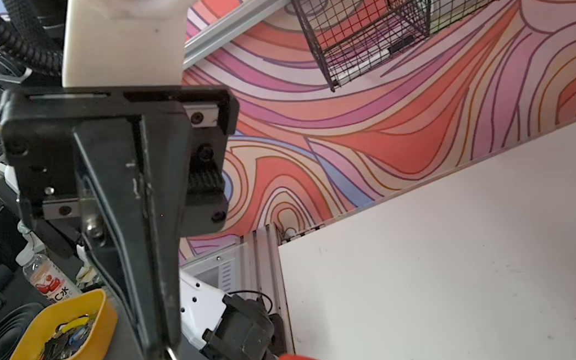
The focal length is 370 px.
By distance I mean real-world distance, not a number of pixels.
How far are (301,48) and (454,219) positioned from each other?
334 millimetres

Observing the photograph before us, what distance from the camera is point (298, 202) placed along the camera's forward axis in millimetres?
775

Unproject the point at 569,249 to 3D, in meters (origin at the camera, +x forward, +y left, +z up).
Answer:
(0.539, -0.317, -0.077)

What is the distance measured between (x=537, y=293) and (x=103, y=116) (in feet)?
1.754

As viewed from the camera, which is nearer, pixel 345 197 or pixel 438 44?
pixel 438 44

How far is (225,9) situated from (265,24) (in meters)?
0.065

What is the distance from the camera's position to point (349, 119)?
70.2 cm

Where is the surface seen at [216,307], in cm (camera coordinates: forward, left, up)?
(44.6, 8.9, -14.7)

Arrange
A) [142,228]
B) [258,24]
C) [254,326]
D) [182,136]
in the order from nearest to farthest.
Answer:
[142,228], [182,136], [254,326], [258,24]

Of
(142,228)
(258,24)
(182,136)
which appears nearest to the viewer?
(142,228)

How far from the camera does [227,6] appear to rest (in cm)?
56.5

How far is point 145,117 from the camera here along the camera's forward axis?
0.435ft

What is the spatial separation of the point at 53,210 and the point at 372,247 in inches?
21.84

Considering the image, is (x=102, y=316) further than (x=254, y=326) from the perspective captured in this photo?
Yes

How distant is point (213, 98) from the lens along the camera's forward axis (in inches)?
6.68

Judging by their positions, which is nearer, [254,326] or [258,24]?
[254,326]

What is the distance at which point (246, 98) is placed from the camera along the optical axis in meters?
0.650

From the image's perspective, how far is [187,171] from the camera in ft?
0.430

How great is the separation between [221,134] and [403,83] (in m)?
0.563

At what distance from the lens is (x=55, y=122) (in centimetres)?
11.9

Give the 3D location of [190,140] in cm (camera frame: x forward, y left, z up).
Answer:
(13.8, 3.8, 1.4)

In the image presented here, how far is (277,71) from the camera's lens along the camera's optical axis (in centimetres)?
63.4

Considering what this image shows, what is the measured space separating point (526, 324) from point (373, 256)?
19.4 centimetres
